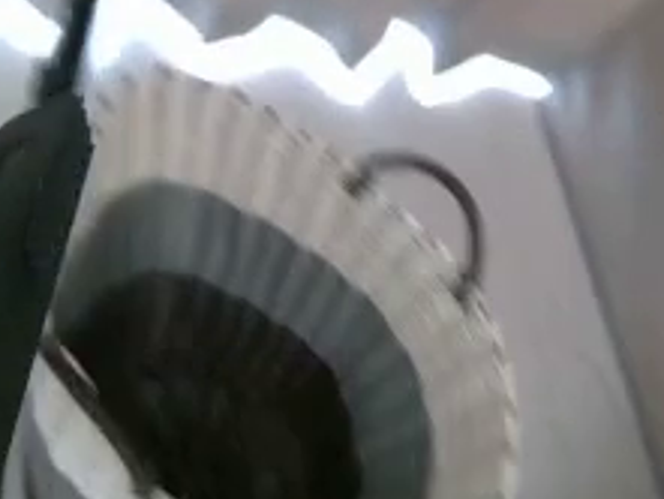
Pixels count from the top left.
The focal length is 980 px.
From where this photo was taken, how far away is point (163, 452)? 43.9 in
What's the camera's distance to point (338, 281)? 39.6 in
Given point (656, 88) and point (301, 320), return the one farther from the camera. Point (656, 88)
What distance is there between point (656, 88) and point (265, 371)? 30.7 in
how far away is point (530, 22) from point (271, 302) 29.1 in
